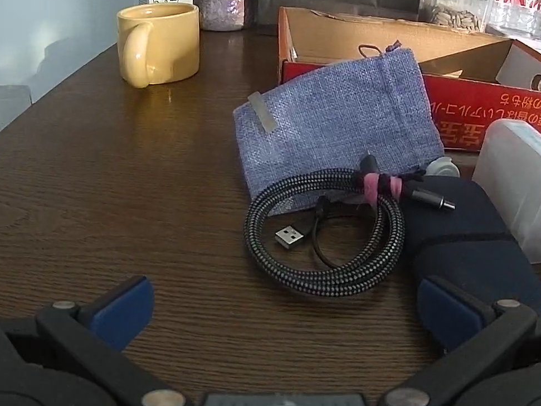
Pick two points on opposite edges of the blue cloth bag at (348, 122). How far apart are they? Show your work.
True size: about 14.0 cm
Edges: (239, 150), (428, 103)
Apparent size = sqrt((428 - 239)^2 + (150 - 103)^2) = 195 px
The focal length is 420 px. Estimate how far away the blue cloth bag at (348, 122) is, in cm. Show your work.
Distance = focal length * true size / apparent size = 420 * 14.0 / 195 = 30.2 cm
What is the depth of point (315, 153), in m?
0.277
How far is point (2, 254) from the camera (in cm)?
21.0
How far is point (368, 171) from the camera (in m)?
0.252
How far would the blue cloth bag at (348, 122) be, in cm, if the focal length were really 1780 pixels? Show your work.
Distance = focal length * true size / apparent size = 1780 * 14.0 / 195 = 127.8 cm
